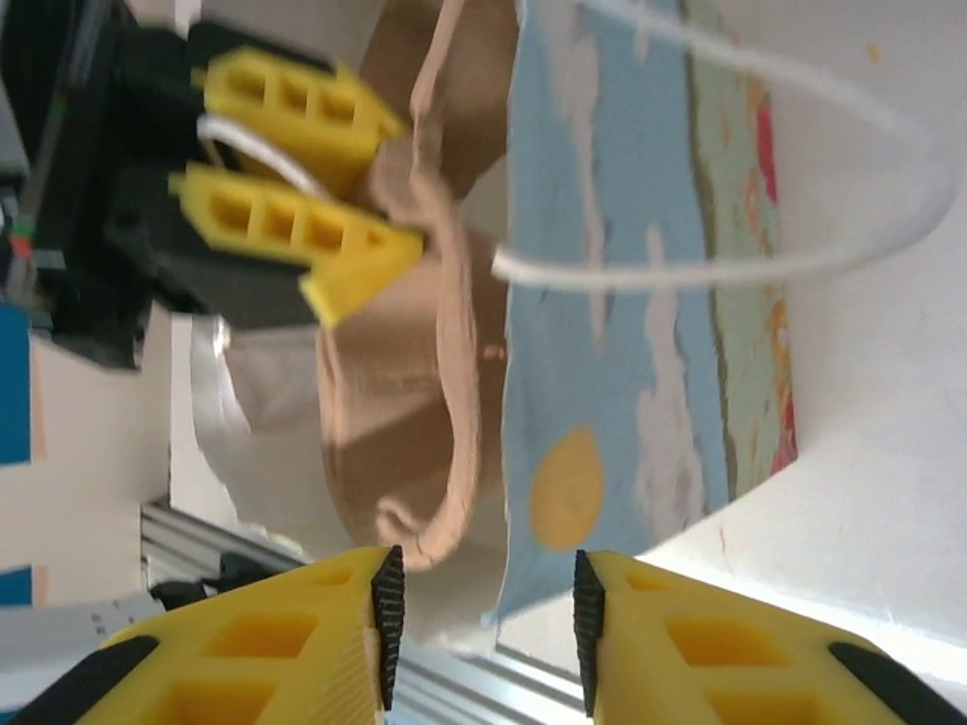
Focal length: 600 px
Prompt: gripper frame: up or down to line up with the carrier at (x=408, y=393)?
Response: Down

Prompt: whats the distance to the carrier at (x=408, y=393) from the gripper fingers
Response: About 12.0 centimetres

